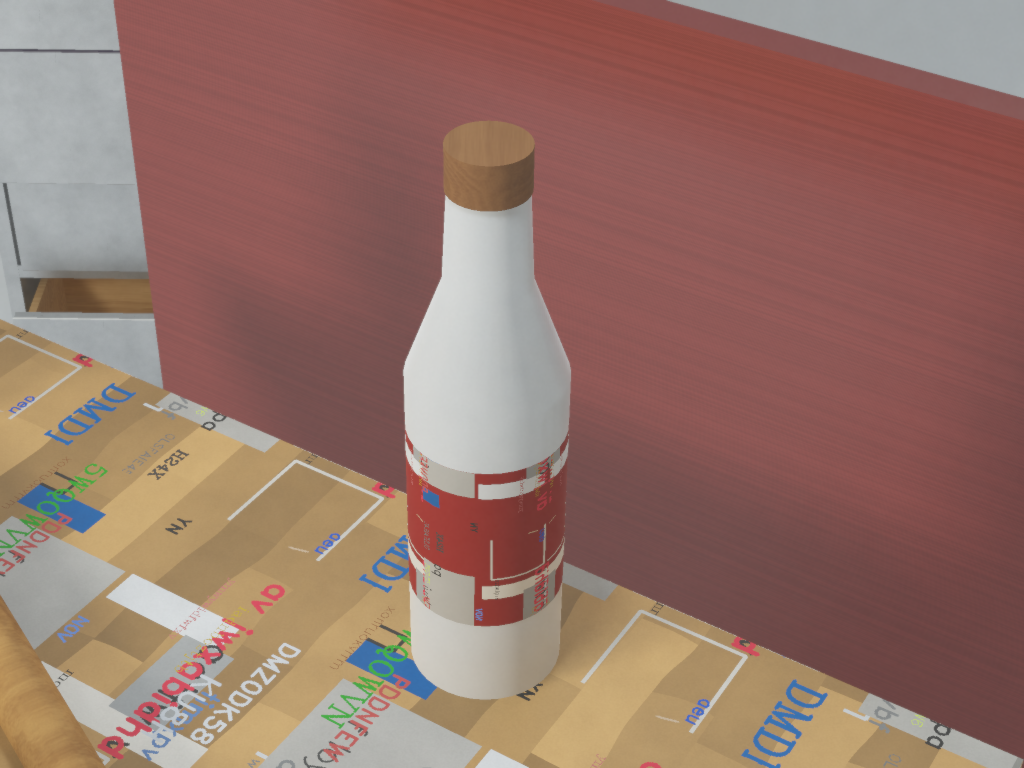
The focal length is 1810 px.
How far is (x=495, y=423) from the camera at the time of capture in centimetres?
62.6

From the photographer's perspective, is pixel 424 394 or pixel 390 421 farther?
pixel 390 421

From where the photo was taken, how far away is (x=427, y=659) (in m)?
0.710

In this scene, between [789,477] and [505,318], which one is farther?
[789,477]

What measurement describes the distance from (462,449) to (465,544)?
0.044 m

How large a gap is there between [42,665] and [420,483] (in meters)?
0.167

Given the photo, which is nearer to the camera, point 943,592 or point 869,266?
point 869,266

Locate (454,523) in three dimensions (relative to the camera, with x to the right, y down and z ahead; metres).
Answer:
(-0.021, 0.050, 0.657)

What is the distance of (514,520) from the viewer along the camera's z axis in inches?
25.79

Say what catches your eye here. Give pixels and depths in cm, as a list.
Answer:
- bottle (486, 435): 62.9 cm

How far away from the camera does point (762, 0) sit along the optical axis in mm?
2871

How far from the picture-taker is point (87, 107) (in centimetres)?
169.9

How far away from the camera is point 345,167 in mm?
1030

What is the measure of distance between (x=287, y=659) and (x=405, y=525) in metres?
0.092

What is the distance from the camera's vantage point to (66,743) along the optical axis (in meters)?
0.655

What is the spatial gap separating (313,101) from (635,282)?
0.213 m

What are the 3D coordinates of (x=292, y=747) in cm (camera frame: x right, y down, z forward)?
(-8.3, 13.8, 68.8)

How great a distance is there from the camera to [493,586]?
2.207 feet
